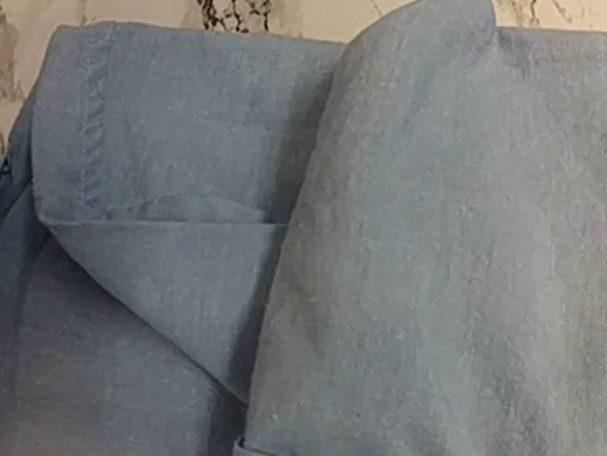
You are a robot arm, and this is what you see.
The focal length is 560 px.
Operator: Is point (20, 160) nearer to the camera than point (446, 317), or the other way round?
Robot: Point (446, 317)
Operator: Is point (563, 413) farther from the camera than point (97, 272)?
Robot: No
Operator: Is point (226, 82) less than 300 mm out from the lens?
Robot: Yes
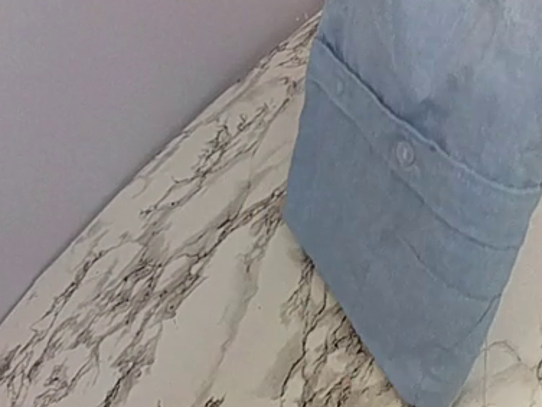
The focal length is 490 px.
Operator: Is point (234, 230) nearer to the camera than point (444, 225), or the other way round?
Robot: Point (444, 225)
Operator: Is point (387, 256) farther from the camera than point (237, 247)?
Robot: No
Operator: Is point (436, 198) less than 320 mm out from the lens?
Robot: Yes
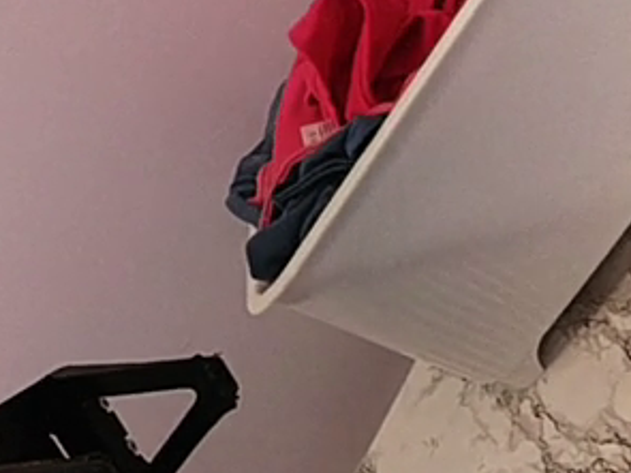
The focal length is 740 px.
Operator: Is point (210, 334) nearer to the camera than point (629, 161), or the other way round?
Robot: Point (629, 161)
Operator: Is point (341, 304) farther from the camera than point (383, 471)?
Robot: No
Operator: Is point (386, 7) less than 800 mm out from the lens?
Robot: Yes
